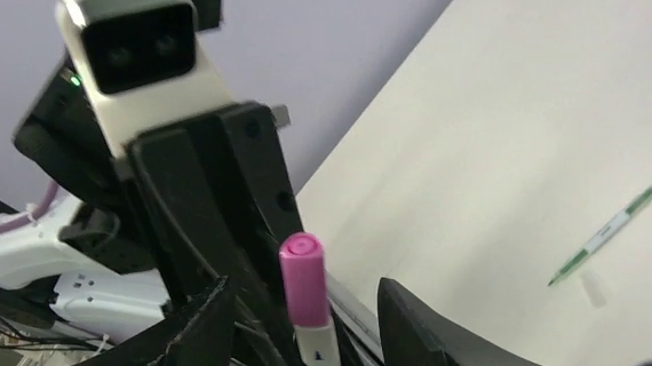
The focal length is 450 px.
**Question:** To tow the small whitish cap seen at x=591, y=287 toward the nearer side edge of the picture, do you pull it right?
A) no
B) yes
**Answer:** B

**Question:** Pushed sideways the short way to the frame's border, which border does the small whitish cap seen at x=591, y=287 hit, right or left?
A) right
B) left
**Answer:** A

